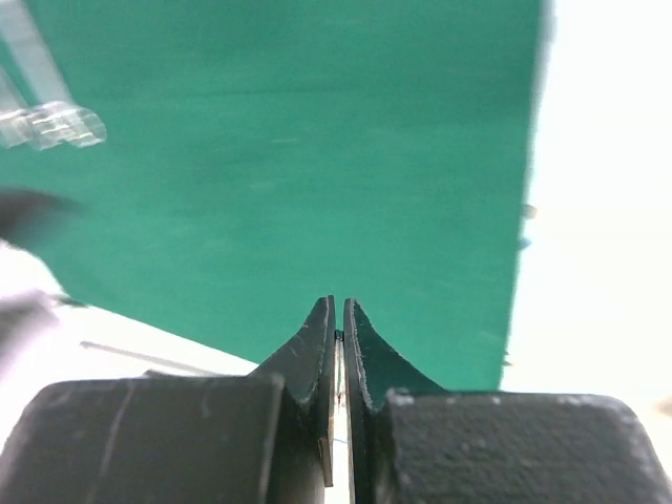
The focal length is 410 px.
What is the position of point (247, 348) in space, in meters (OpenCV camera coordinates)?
(-0.103, 0.095, 0.436)

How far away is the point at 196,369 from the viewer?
0.554 m

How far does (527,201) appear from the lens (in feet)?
0.649

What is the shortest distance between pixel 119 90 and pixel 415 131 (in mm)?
194

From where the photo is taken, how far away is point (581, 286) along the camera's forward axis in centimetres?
21.8

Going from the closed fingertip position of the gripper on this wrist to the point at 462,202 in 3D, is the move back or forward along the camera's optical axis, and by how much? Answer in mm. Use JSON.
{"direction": "forward", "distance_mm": 63}

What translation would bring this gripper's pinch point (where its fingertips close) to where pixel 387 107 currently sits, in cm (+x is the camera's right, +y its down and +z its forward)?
(2.2, -8.9, 4.5)

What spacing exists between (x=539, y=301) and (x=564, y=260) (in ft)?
0.113

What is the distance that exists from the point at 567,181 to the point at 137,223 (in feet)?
1.092

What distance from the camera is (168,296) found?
0.432m

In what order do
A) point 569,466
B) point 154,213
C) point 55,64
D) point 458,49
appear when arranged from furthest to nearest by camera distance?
1. point 154,213
2. point 55,64
3. point 458,49
4. point 569,466

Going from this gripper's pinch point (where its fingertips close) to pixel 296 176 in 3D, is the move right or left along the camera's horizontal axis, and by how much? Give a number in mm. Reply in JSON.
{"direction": "left", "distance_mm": 27}

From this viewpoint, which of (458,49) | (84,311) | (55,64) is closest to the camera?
(458,49)

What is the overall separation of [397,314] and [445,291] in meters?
0.047

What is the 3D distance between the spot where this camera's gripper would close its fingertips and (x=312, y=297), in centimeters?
17.8

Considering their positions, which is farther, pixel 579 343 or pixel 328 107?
pixel 579 343

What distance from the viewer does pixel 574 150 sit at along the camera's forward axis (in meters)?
0.174

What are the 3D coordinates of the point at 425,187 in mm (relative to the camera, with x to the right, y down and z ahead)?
(42, -37, 215)

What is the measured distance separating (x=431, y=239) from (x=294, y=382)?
0.572ft

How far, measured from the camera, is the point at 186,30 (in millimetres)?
212

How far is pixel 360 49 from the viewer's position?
18.2 cm

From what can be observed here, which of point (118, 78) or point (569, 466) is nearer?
point (569, 466)

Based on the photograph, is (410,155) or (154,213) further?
(154,213)

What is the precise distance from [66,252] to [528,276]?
1.597 ft

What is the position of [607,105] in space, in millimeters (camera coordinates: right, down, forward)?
(102, -59, 158)

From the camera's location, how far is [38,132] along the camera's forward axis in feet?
1.083

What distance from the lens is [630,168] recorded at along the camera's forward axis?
0.170m
